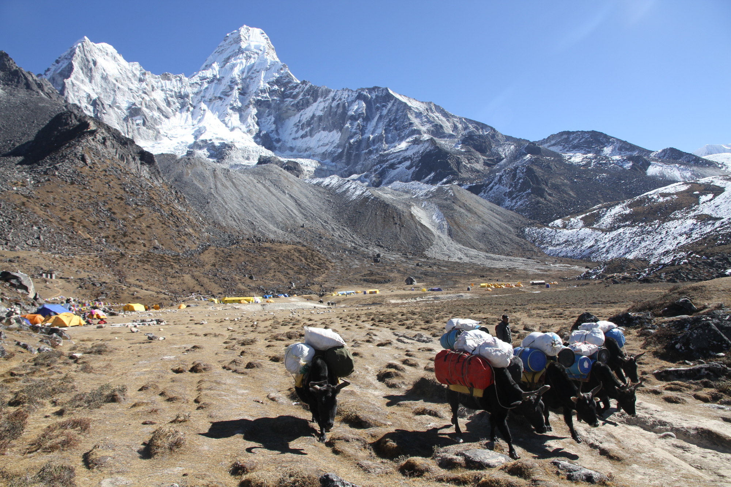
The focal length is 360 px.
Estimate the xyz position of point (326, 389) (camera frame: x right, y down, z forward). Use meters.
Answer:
(-0.68, 2.58, 6.32)

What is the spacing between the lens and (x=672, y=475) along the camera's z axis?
5.57 metres

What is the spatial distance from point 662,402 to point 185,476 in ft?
34.6

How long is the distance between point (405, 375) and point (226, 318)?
20646mm

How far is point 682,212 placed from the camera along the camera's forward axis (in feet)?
258

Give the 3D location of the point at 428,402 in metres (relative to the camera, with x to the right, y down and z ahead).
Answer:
(1.51, 3.79, 8.52)

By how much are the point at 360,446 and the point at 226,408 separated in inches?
121

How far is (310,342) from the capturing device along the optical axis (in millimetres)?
6887

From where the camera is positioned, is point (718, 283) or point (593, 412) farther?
point (718, 283)

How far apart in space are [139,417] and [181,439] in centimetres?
160

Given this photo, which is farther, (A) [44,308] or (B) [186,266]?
(B) [186,266]

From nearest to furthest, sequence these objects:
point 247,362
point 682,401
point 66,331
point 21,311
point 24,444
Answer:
point 24,444, point 682,401, point 247,362, point 66,331, point 21,311

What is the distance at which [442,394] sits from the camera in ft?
29.2

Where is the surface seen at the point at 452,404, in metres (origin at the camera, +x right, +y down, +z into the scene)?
(1.64, 3.06, 6.78)

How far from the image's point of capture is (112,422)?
6.35 metres

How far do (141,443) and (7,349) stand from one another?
293 inches

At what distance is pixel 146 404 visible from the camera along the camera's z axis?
7.20 meters

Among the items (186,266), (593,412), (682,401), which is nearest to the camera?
(593,412)

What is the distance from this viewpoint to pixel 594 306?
88.9ft

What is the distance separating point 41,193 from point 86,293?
28.0 metres

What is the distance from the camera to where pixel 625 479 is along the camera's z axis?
536 centimetres

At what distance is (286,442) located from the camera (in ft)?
20.1

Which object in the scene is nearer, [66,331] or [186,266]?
[66,331]
